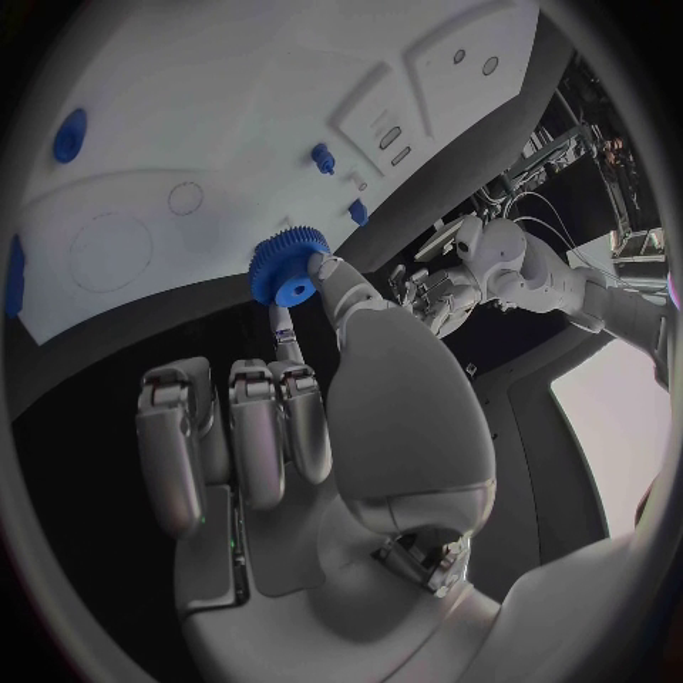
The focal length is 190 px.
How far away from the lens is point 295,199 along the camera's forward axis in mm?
160

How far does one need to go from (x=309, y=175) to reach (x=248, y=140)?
6.9 centimetres

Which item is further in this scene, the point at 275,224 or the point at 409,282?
the point at 409,282

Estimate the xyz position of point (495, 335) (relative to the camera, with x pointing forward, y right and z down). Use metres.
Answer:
(2.437, 2.528, -0.076)

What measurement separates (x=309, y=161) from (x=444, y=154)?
22.5cm

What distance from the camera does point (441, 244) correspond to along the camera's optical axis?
1.52 meters

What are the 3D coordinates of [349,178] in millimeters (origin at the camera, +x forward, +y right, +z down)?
(173, 13, -136)

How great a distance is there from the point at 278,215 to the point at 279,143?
6.9 centimetres

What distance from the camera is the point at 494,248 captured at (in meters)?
0.22

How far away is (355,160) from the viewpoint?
0.15 metres

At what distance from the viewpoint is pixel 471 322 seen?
256.0 centimetres

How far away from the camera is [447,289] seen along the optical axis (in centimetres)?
25.7

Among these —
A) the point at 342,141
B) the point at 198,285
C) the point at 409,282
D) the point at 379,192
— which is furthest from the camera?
the point at 409,282

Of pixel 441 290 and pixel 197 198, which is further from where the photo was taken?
pixel 441 290

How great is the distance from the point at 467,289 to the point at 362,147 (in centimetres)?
22.8

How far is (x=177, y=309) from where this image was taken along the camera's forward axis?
0.574 feet

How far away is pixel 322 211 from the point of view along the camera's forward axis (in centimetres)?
20.1

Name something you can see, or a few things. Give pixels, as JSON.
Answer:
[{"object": "blue gear", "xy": [290, 269]}]
